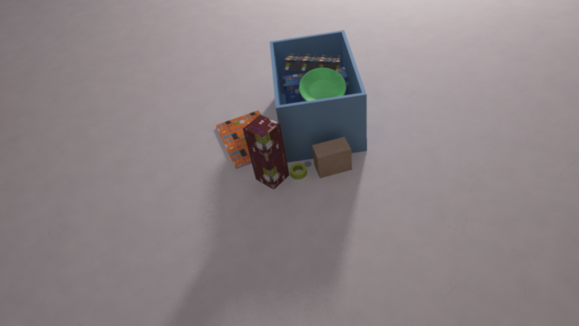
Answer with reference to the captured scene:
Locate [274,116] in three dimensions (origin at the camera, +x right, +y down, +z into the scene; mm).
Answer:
(-52, -168, 1590)

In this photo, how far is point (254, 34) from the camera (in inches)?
80.13

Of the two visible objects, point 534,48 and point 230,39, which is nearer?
point 534,48

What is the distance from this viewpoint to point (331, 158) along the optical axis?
51.22 inches

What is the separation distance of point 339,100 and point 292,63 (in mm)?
268

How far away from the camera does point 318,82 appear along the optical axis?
1399 millimetres

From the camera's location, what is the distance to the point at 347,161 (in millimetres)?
1324

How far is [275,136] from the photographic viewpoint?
123.4 cm

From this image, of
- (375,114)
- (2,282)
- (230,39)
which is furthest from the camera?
(230,39)

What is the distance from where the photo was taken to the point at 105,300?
1138 mm

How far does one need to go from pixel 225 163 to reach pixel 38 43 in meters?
1.469

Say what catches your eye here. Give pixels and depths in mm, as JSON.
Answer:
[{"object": "box", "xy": [267, 151], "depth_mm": 1230}, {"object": "plate", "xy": [322, 84], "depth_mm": 1395}]

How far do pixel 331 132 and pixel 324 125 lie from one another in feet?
0.133

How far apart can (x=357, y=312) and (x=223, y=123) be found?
0.832 meters

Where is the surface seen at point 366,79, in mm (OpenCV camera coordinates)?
(290, -314, 1676)

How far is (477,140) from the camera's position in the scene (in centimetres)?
137.8

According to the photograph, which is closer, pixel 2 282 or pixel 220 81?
pixel 2 282

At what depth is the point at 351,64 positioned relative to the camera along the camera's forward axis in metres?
1.398
